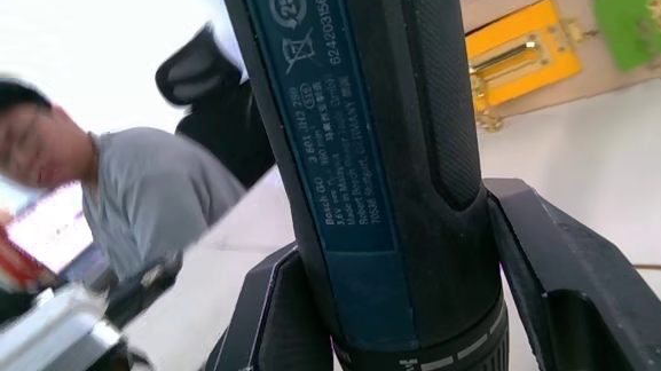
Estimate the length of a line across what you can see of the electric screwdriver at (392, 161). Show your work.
Physical span ≈ 3.1 cm
Endpoints: (282, 178), (476, 149)
Span in the image = √((476 - 282)² + (178 - 149)²) = 196 px
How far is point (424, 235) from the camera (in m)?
0.069
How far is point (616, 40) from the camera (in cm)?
32.9
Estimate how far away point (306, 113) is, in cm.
6.3
